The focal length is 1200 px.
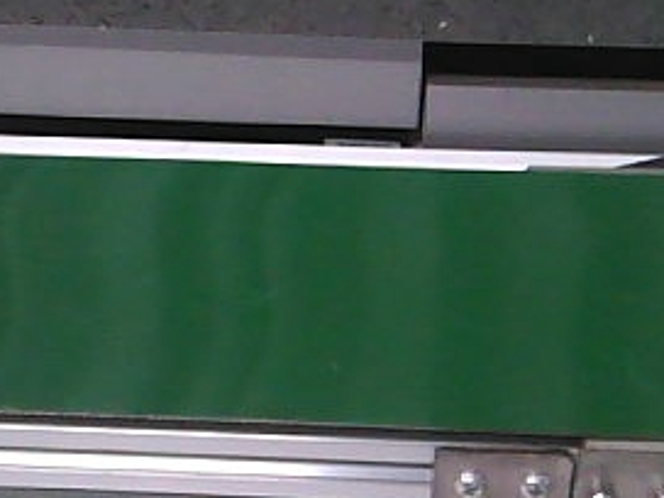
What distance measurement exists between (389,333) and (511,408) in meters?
0.045

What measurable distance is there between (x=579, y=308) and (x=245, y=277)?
0.097m

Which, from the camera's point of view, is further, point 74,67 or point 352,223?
point 74,67

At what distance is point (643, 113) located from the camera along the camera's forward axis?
602 millimetres

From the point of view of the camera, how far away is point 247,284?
13.83 inches

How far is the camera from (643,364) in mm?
317

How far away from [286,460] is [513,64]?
350 mm

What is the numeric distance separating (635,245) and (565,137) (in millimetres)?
243

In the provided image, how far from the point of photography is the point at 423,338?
12.85 inches

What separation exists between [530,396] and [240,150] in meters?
0.327

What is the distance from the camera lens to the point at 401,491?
0.297m

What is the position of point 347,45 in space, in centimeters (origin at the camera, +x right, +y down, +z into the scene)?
(0.8, -9.8, 59.0)

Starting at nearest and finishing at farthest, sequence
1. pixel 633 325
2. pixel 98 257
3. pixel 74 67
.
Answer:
pixel 633 325 < pixel 98 257 < pixel 74 67

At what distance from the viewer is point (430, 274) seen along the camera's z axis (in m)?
0.357

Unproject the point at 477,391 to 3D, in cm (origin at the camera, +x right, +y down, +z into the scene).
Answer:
(3.7, 3.6, 30.5)

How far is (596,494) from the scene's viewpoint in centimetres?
28.8

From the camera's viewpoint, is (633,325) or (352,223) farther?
(352,223)

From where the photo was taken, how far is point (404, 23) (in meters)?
0.567

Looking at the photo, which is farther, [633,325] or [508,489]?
[633,325]

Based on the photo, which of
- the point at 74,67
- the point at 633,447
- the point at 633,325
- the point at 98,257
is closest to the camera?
the point at 633,447

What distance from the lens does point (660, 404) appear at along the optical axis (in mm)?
301

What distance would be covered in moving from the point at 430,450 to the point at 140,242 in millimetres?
127

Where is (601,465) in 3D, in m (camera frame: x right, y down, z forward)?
(0.065, 0.052, 0.286)
